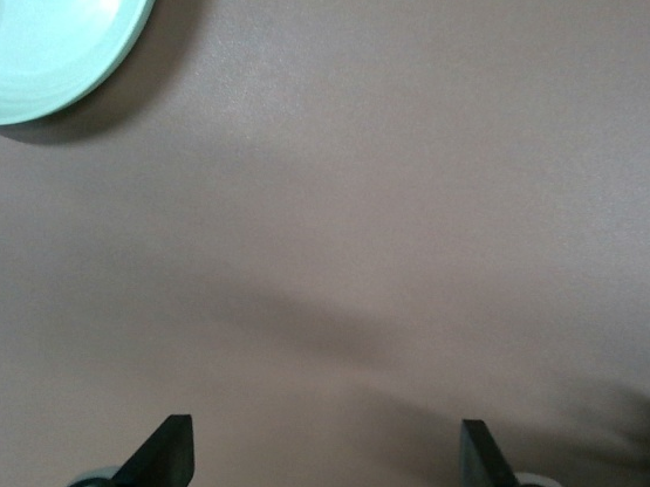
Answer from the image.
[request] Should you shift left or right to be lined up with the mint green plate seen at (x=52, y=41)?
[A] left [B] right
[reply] A
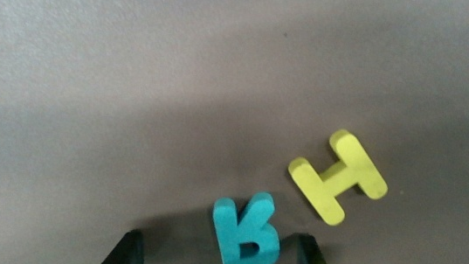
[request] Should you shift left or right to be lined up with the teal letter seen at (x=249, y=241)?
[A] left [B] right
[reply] B
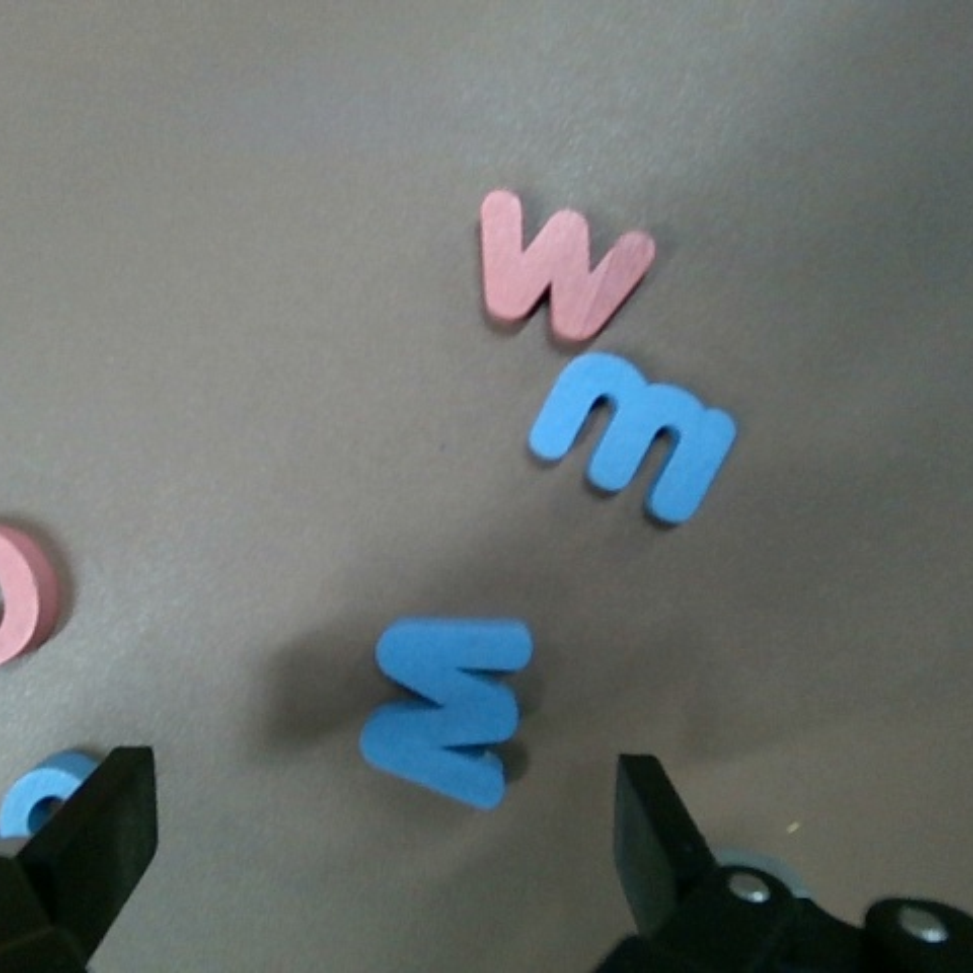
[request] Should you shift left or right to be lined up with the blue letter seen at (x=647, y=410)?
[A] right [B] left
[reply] A
